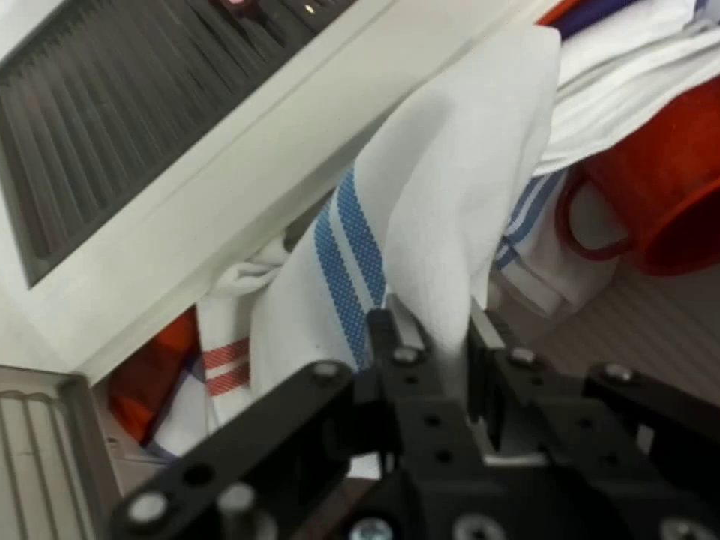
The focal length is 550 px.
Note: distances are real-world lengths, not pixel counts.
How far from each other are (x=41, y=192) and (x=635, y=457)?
1.083ft

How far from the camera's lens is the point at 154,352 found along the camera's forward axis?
0.991 ft

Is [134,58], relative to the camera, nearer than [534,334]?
Yes

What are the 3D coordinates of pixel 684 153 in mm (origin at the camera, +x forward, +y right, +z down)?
(260, 148, -53)

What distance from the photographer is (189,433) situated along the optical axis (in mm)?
306

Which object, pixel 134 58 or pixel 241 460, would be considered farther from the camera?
pixel 134 58

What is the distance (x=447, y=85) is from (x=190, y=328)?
193 millimetres

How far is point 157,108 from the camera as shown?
30.3 cm

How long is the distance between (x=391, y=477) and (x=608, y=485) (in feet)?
0.110

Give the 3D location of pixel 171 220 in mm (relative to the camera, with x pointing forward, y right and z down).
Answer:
(260, -91, -24)

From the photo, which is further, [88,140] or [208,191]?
[88,140]

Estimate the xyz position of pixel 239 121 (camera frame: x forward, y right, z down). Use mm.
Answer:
(266, -59, -73)

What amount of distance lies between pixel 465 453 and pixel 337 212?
107 mm

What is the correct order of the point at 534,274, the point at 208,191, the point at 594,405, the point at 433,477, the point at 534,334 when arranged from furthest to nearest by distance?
the point at 534,334, the point at 534,274, the point at 208,191, the point at 594,405, the point at 433,477

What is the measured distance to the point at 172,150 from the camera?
0.280 metres

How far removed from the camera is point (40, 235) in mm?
296

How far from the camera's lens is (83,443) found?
229mm

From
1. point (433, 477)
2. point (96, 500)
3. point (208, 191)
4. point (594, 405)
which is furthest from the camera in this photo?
point (208, 191)

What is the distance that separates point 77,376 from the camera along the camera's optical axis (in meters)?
0.248

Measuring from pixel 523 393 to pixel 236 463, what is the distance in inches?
2.43

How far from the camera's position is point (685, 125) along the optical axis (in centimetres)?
26.5

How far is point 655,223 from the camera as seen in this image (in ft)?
0.865

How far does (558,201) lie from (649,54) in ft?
0.289
